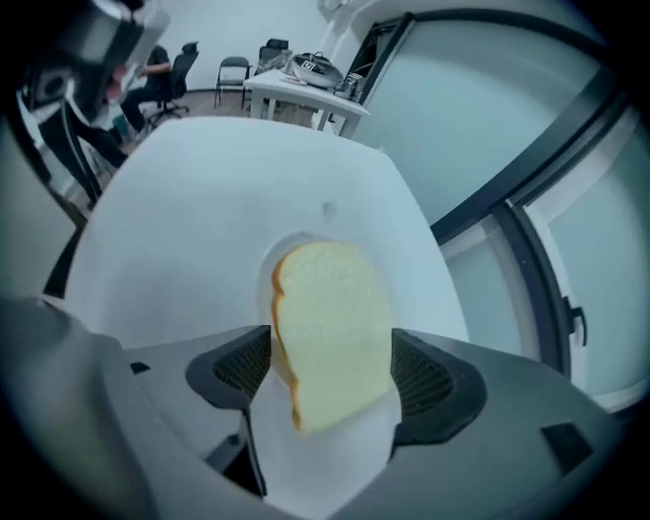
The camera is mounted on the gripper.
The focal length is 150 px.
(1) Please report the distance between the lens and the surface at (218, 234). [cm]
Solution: 15.4 cm
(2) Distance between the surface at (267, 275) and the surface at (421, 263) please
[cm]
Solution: 24.3 cm
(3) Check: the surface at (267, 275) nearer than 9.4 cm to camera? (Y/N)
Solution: N
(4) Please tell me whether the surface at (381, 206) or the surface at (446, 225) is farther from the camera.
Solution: the surface at (446, 225)
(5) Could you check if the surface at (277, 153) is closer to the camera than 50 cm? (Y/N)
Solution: Y
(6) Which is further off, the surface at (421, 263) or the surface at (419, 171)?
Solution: the surface at (419, 171)
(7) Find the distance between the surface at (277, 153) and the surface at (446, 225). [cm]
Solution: 63.7 cm
